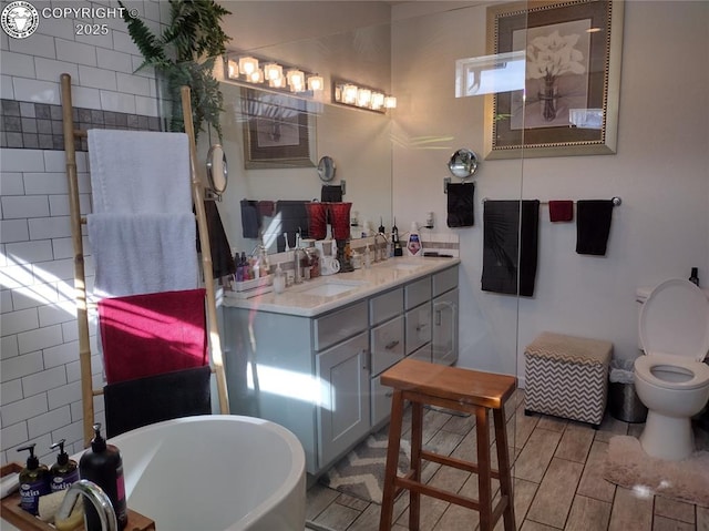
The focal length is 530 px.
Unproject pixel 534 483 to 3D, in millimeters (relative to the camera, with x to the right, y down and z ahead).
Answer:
(858, 1040, 2514)

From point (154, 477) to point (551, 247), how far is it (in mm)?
2744

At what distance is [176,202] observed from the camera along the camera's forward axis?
86.0 inches

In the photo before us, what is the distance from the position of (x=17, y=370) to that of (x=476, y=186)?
2729mm

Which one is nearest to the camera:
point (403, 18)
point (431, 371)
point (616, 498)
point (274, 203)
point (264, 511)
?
point (264, 511)

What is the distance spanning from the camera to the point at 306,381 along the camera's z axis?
2.40 m

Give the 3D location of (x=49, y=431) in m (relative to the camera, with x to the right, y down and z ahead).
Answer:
(-1.15, 0.63, 1.98)

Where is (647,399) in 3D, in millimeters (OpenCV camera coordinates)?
(1475, 675, 2654)

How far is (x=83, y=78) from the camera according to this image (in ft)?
6.66

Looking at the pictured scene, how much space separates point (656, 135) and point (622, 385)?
1477 millimetres

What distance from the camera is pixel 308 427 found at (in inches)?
95.7

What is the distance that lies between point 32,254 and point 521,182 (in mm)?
2585

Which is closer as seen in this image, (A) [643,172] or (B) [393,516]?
(B) [393,516]

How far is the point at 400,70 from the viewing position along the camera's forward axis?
3.60 meters

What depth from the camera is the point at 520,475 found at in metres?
2.60

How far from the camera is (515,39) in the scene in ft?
10.4

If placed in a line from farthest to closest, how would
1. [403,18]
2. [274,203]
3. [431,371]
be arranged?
[403,18], [274,203], [431,371]

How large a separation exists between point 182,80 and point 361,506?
80.8 inches

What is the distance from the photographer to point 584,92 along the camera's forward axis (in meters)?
3.24

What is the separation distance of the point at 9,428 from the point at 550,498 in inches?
87.4

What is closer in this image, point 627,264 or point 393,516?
point 393,516

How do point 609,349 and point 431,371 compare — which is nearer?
point 431,371

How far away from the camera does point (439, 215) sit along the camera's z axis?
3566mm
